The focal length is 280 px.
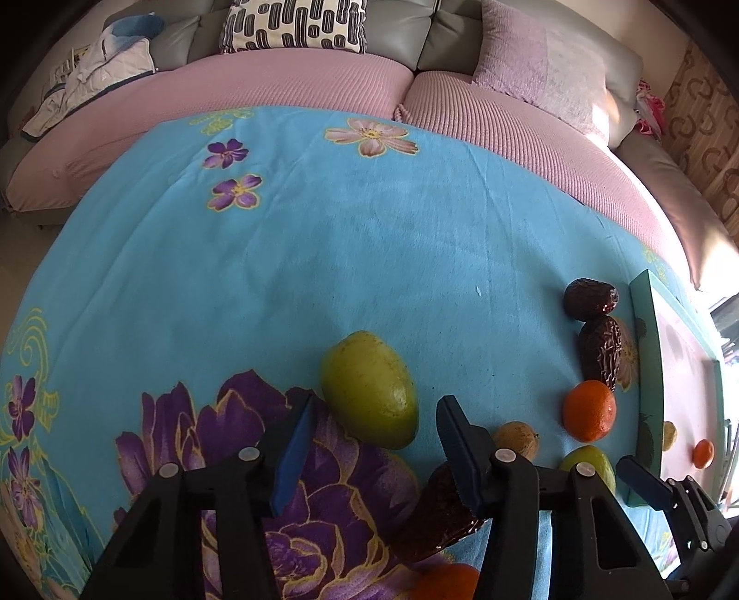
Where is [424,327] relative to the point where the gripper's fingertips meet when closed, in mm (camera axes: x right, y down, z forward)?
(27, -33, 21)

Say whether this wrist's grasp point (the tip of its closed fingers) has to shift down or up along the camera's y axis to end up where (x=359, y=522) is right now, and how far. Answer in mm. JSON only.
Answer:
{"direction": "down", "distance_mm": 53}

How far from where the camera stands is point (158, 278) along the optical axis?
5.24 inches

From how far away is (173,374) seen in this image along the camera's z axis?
0.114 metres

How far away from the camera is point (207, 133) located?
0.197 meters

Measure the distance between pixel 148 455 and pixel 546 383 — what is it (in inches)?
8.83

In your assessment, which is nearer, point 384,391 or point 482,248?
point 384,391

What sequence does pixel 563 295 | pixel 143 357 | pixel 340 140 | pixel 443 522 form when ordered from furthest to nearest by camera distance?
1. pixel 340 140
2. pixel 563 295
3. pixel 143 357
4. pixel 443 522

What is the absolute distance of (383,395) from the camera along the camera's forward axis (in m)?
0.105

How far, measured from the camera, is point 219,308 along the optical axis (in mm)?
134

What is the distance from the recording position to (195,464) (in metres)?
0.099

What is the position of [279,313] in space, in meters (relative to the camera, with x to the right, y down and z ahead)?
(-0.049, -0.006, 0.140)

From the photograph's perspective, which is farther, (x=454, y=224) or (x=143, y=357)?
(x=454, y=224)

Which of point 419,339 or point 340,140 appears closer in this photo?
point 419,339

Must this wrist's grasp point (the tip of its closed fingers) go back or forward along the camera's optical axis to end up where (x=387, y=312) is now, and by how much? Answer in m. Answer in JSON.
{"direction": "forward", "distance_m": 0.021}

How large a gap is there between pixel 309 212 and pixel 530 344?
0.543 feet

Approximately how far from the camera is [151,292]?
128mm

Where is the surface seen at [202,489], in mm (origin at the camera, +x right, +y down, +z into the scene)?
(-49, 47, 60)

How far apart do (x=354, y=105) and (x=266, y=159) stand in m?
0.211

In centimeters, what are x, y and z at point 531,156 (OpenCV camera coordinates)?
(21.9, -23.6, 29.9)

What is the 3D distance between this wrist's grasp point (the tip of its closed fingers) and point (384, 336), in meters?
0.033

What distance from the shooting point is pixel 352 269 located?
15.9 centimetres

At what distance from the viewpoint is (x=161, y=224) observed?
5.82 inches

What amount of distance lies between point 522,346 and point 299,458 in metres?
0.141

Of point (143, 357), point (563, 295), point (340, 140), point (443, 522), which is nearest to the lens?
point (443, 522)

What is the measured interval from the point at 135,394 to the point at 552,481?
0.182 meters

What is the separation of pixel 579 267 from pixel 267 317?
0.837ft
